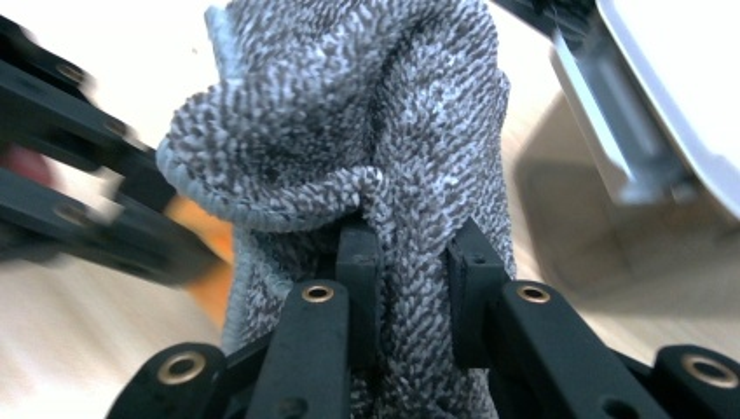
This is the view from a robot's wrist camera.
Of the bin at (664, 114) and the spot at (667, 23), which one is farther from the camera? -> The spot at (667, 23) is further away.
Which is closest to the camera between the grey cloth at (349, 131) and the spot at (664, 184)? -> Pretty sure it's the grey cloth at (349, 131).
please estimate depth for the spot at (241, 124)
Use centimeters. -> I'd say 7.3 centimeters.
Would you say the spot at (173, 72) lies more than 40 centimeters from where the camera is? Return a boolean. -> False
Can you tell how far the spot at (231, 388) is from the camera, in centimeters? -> I'd estimate 6.1 centimeters.
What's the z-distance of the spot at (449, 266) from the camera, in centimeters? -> That's 8.1 centimeters.
